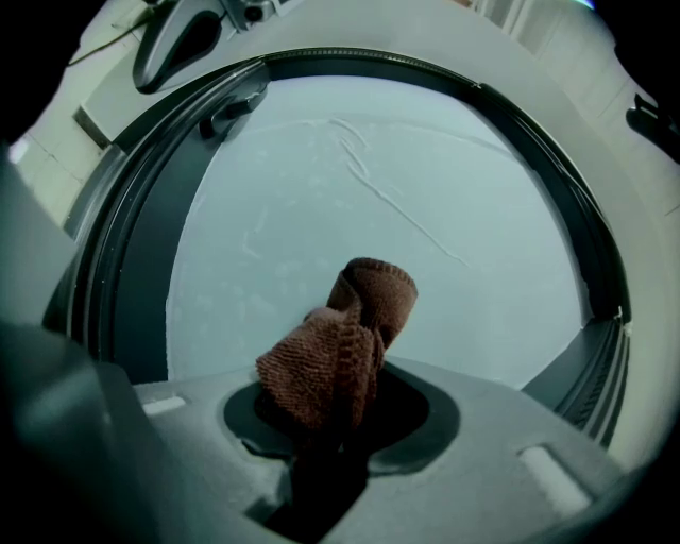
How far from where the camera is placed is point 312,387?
6.6 cm

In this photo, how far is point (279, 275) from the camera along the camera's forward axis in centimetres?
12.7

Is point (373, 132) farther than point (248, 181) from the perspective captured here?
Yes

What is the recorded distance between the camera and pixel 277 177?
0.514 feet

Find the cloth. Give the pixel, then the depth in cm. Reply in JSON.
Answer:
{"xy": [338, 351], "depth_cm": 7.0}

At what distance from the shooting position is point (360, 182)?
0.157m

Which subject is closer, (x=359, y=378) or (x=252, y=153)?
(x=359, y=378)

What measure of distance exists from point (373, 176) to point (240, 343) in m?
0.206

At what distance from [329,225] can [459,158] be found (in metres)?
0.244

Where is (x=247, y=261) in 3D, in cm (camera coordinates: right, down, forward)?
(-8.3, -0.9, 12.9)

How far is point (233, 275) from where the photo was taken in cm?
12.5

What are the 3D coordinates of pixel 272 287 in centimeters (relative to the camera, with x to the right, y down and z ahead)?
(-5.6, 1.3, 12.4)

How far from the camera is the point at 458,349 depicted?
4.41 inches

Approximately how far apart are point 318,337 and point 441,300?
0.110 metres

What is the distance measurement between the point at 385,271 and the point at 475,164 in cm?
28.6

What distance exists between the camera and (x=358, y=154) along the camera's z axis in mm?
171

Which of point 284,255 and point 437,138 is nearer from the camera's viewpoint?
point 284,255

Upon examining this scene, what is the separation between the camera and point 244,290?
12.2cm
